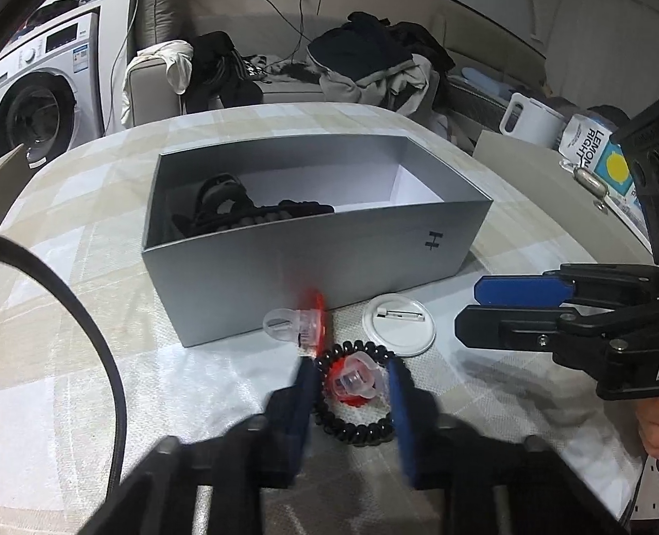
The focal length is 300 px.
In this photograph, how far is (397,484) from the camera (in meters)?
0.098

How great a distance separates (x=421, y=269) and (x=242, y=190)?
11.4cm

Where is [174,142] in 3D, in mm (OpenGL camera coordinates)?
(-202, 164, -325)

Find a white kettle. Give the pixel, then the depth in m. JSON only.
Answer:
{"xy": [529, 119], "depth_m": 0.681}

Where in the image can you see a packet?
[604, 160]

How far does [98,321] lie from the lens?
0.135 m

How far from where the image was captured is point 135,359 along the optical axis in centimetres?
12.4

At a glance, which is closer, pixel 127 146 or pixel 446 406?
pixel 446 406

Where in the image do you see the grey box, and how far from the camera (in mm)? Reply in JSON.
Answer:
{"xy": [303, 262], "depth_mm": 129}

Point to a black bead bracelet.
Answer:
(351, 427)

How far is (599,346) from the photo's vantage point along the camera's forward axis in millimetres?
65

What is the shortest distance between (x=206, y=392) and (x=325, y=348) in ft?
0.203

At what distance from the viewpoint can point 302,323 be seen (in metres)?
0.139

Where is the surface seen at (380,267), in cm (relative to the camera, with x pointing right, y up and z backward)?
(2.7, 0.0, -15.4)

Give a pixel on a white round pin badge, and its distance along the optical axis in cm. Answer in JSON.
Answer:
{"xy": [398, 325], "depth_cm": 15.9}

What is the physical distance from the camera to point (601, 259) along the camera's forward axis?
0.251 m

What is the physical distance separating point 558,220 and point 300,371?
14.97 inches

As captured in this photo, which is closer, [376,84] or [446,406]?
[446,406]

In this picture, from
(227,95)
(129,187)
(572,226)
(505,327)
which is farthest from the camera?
(227,95)

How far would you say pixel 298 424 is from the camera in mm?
77

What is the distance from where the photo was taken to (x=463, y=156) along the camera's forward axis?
1.318 feet

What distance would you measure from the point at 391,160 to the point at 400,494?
8.71 inches
